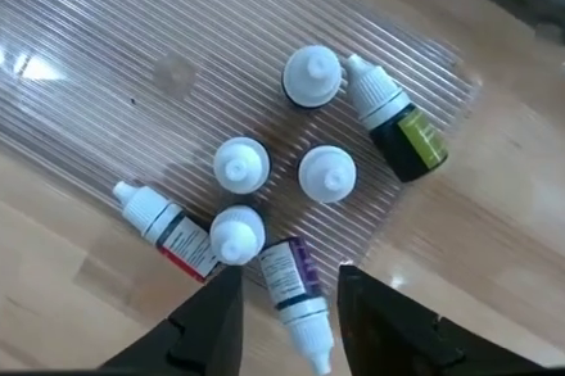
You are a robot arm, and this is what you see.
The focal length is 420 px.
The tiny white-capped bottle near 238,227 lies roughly 34 millimetres from the fingertips.
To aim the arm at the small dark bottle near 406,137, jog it 42 millimetres right and 29 millimetres up.
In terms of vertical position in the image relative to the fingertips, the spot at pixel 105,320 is further down.
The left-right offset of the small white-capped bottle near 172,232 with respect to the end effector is 39 millimetres left.
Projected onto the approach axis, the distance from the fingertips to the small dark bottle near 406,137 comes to 45 millimetres.
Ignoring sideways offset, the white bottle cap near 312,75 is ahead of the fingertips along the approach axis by 34 millimetres.
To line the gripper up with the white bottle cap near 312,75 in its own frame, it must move 50 millimetres up.
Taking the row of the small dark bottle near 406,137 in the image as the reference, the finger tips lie below it.
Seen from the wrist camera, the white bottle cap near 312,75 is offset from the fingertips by 8 millimetres right.
